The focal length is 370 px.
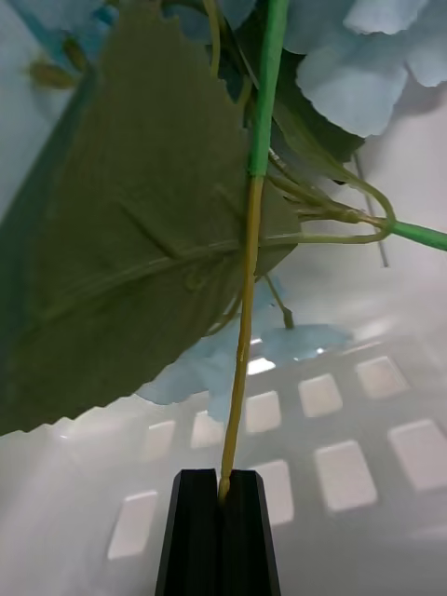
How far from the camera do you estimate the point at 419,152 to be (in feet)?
0.489
